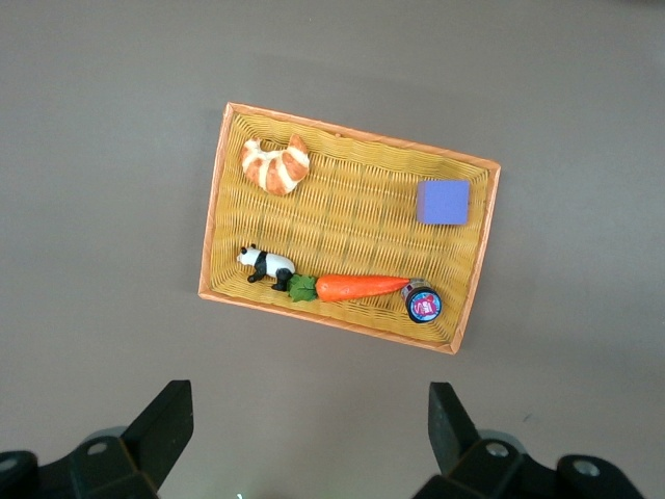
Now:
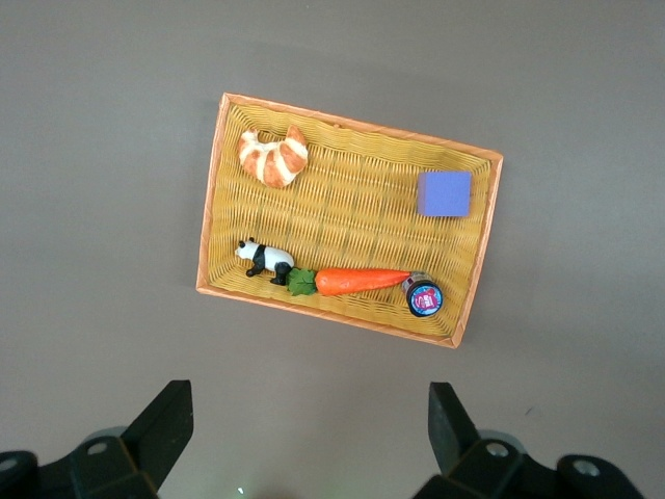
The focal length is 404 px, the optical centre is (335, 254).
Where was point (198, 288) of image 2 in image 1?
[201, 293]
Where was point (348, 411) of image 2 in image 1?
[348, 416]
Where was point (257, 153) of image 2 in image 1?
[259, 161]
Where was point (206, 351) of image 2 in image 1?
[207, 357]
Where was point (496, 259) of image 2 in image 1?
[494, 266]
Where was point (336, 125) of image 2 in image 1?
[337, 134]
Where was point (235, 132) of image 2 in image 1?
[238, 140]
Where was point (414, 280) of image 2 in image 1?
[413, 286]
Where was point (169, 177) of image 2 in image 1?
[173, 184]
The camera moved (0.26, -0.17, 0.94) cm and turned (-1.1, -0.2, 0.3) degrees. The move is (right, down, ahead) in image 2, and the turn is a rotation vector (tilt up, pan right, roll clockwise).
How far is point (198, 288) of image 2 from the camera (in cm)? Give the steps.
Same point in image 1: (201, 293)
Lens distortion: small
Without the rotation = (201, 293) rotated by (1.1, 0.2, -0.3) degrees = (203, 286)
Disparity in x = 203 - 198 = 5 px, too small to triangulate
Estimated depth ≈ 58.7 cm
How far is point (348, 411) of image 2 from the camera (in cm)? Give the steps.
Same point in image 1: (348, 416)
Lens distortion: small
Without the rotation = (348, 416) rotated by (1.1, 0.2, -0.3) degrees = (350, 407)
Disparity in y = 407 - 411 = -4 px, too small to triangulate
Estimated depth ≈ 67.5 cm
